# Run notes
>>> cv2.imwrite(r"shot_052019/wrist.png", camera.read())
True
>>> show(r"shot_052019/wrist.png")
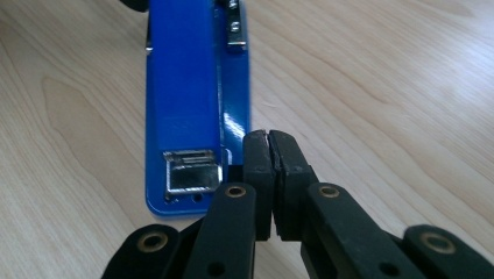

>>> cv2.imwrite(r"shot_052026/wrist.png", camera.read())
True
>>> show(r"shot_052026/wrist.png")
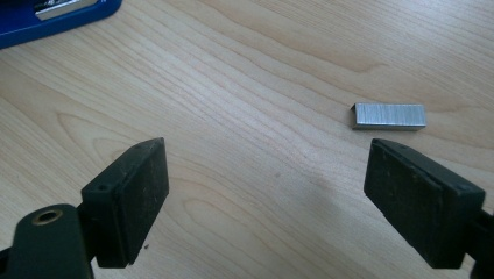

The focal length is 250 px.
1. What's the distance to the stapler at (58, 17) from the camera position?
The camera is 6.5 in from the stapler at (58, 17).
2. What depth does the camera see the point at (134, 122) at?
The camera is 5.9 in from the point at (134, 122).
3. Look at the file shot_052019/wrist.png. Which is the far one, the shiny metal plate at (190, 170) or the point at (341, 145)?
I'd go with the point at (341, 145).
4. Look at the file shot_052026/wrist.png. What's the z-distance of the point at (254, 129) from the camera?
The point at (254, 129) sits about 5.7 in away.
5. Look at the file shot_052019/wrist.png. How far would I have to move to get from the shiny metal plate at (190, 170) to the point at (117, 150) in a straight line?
Straight line: 2.1 in.
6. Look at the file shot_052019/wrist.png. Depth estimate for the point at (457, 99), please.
It's roughly 5.6 in from the lens.
